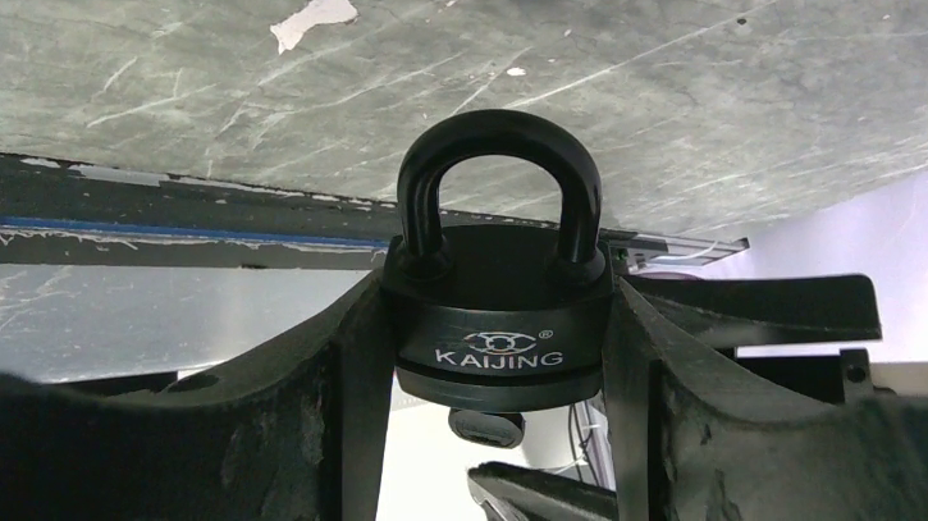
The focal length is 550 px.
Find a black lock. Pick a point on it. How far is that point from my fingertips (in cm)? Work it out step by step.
Where the fingertips would meet: at (505, 282), depth: about 14.9 cm
Black lock: at (497, 289), depth: about 12.2 cm
Forward = object depth - fingertip depth = 12.2 - 14.9 = -2.7 cm
Right of the fingertips: about -0.1 cm
Down from the fingertips: about -0.2 cm
Straight-line distance = sqrt(forward^2 + right^2 + down^2) = sqrt((-2.7)^2 + (-0.1)^2 + (-0.2)^2) = 2.7 cm
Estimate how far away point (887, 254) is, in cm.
62.1
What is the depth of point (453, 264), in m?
0.13
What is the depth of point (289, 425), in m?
0.07
